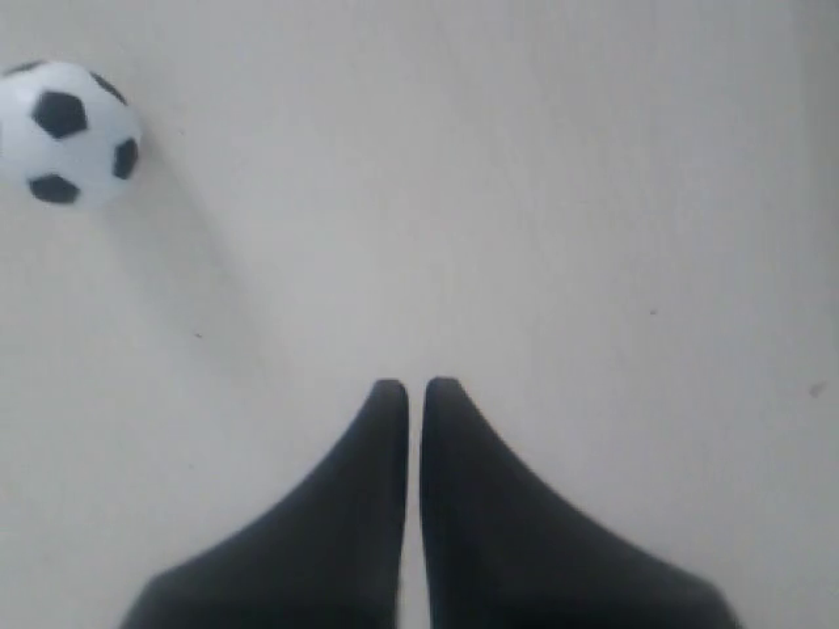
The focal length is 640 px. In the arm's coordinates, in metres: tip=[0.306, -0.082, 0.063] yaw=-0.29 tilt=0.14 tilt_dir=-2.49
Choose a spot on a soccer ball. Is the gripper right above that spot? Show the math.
Soccer ball: at (68, 127)
Going straight down, the gripper lands at: (445, 271)
Offset right in the image ≈ -0.084 m
Offset up in the image ≈ 0.048 m
Image right, in the arm's axes = (cos(yaw), sin(yaw)) = (cos(-0.29), sin(-0.29)) = (0.958, -0.286)
Image up, in the arm's axes = (-sin(yaw), cos(yaw)) = (0.286, 0.958)
Move = offset right × image right + offset up × image up = -0.084 × (0.958, -0.286) + 0.048 × (0.286, 0.958) = (-0.067, 0.070) m
New position = tip + move = (0.306, -0.082) + (-0.067, 0.070) = (0.239, -0.012) m
Distance to move = √((-0.067)² + 0.070²) = 0.097 m
Lined up (within 0.02 m)? 0.097 ≥ 0.02, so no
